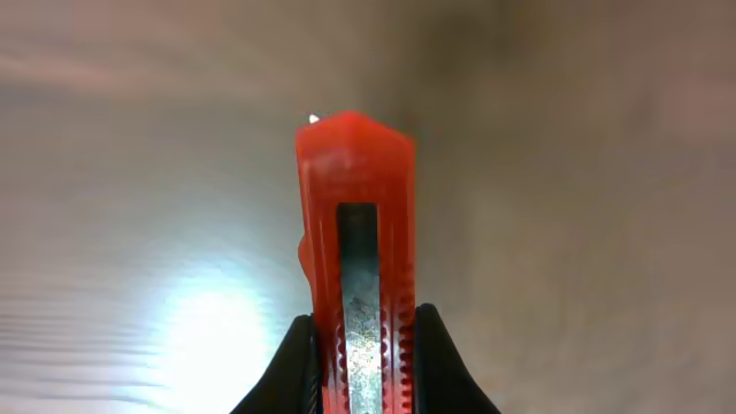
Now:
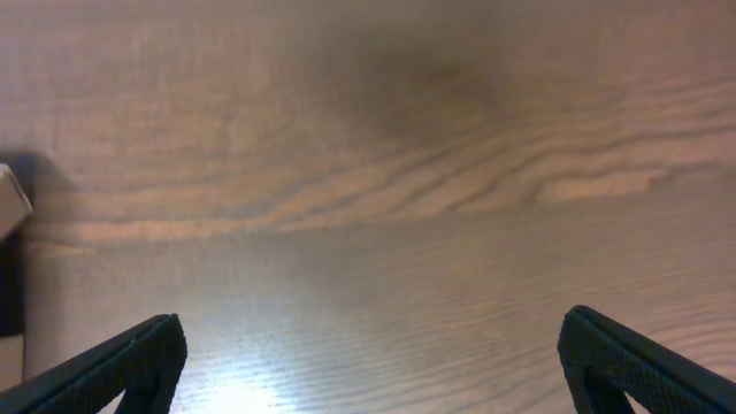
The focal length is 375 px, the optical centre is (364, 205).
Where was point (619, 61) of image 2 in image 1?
out of view
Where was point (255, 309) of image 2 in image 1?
[213, 218]
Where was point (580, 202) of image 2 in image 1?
[699, 143]
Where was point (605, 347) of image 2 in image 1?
on the gripper
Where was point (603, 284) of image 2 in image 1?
[697, 261]
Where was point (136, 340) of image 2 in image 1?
on the gripper
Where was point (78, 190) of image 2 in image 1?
out of view
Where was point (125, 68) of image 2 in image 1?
out of view
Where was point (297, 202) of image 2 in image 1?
[291, 72]
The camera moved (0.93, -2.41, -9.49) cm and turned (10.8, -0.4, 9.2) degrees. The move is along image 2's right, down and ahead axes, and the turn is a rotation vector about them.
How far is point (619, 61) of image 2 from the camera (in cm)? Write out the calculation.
In image 1: out of view, so can't triangulate
Depth by eye ≈ 33.2 cm
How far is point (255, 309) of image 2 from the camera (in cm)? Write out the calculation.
In image 1: (213, 218)
Lens distortion: small
Without the rotation = (213, 218) rotated by (-10.8, 0.4, -9.2) degrees = (221, 314)
Parallax in x = 221 - 255 = -34 px
Pixels from centre = 221 - 364 = -143 px
Depth = (focal length * move right - pixels from centre * move ahead) / parallax = (375 * 0.93 - (-143) * (-9.49)) / (-34) = (348.75 - 1357.07) / (-34) = -1008.32 / (-34) = 29.7 cm
